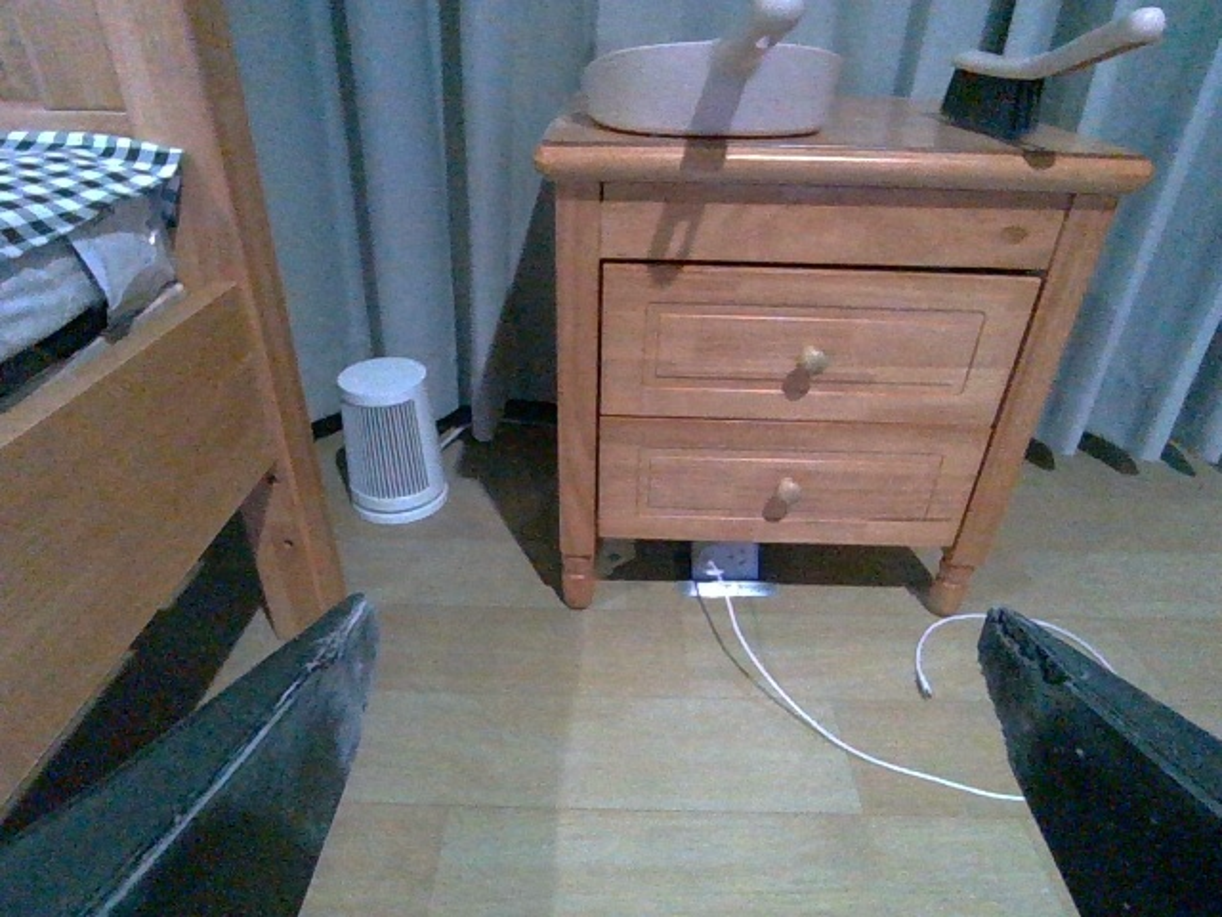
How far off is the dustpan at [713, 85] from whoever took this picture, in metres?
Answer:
0.579 m
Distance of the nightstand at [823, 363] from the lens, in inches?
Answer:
26.9 in
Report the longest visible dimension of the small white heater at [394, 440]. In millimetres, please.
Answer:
209 mm
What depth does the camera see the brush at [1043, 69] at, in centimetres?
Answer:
58.7 cm
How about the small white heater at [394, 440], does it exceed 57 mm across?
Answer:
yes
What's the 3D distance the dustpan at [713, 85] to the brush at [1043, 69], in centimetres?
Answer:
25.9 cm
